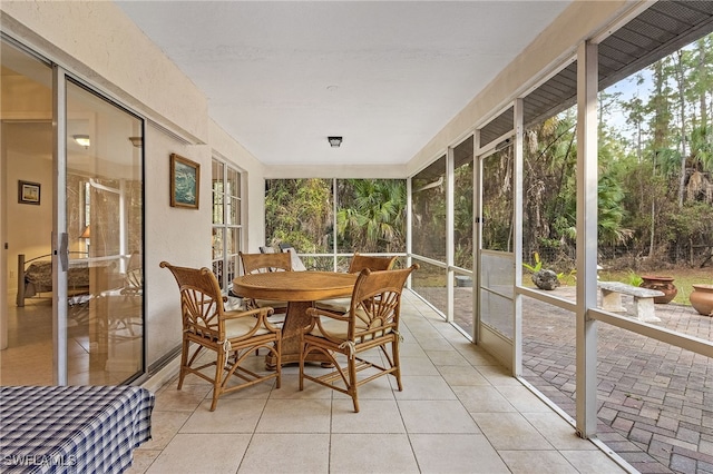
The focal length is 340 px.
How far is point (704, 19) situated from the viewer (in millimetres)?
1473

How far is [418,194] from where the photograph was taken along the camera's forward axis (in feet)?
21.0

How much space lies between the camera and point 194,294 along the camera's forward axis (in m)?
2.40

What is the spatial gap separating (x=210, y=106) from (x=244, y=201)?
2.46 meters

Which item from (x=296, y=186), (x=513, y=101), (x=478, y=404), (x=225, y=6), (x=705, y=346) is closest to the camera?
(x=705, y=346)

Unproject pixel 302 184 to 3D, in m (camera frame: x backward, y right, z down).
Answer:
(-6.93, -1.10, -1.07)

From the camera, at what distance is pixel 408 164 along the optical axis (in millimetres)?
6648

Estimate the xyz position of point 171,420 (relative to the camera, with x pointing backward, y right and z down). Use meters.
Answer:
(-2.12, -1.15, 1.14)

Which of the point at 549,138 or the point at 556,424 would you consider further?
the point at 549,138

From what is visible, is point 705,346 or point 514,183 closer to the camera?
point 705,346

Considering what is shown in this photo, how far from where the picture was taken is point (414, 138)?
490 cm

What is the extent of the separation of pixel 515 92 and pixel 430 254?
3.23m

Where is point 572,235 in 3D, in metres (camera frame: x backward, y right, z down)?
(-2.17, 1.37, -0.01)

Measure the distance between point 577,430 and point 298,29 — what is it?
9.77 ft

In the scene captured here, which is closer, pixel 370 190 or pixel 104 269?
pixel 104 269

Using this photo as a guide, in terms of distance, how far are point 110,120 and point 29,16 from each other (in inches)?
34.6

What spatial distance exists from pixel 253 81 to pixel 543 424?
334cm

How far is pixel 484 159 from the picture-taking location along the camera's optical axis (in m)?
3.47

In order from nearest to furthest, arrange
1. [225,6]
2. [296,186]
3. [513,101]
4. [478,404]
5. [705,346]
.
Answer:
[705,346] < [225,6] < [478,404] < [513,101] < [296,186]

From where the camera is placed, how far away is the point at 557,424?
6.87 feet

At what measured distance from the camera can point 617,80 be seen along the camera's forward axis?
192 cm

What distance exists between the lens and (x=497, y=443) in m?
1.90

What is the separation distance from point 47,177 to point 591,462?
602cm
